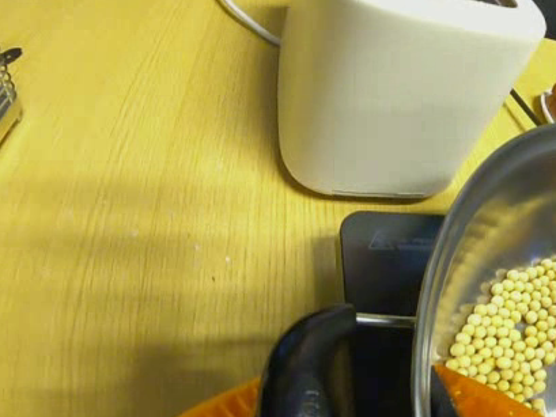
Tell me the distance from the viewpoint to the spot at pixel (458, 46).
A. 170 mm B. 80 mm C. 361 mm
A
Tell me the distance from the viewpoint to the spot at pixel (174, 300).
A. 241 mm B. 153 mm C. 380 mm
A
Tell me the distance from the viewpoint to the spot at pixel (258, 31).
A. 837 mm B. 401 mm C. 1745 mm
B
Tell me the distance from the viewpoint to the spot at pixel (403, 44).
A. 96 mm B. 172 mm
B
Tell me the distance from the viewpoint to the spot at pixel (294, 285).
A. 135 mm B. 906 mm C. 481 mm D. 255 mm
D
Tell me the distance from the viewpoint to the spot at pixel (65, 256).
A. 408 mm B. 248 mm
B
